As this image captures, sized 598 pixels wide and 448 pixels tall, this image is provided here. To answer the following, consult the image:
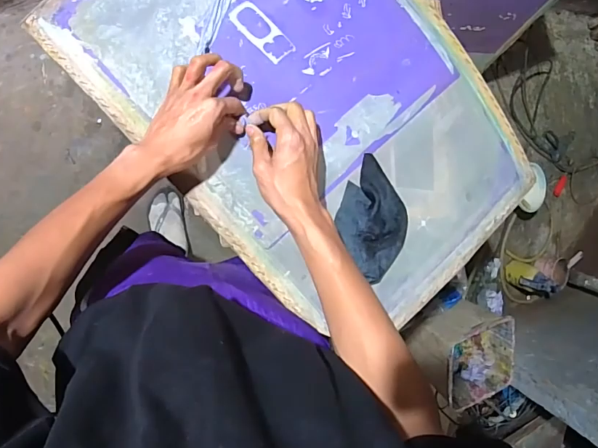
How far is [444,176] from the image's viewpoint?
2.293 ft

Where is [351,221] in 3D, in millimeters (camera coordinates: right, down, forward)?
(69, -4, 584)

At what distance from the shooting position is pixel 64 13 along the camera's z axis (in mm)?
446

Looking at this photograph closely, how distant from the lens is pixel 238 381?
27.7 cm

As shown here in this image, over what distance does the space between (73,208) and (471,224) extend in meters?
0.542

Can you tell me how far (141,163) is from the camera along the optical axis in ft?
1.399

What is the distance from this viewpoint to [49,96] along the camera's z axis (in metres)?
1.111

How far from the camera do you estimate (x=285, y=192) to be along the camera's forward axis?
1.553 feet

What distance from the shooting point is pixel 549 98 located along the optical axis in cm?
176.0

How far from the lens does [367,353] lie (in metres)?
0.417

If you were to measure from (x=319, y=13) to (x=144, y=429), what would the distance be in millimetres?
521

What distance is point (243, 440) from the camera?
223 millimetres

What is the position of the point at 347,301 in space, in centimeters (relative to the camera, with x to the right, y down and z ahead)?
(4.9, 7.6, 44.0)

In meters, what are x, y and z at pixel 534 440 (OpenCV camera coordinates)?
(1.185, 0.977, 1.770)

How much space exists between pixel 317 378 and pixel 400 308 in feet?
1.068

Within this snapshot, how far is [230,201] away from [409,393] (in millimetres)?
300

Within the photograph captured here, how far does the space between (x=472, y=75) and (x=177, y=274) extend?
1.686 ft

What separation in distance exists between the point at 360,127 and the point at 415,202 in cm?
15.9
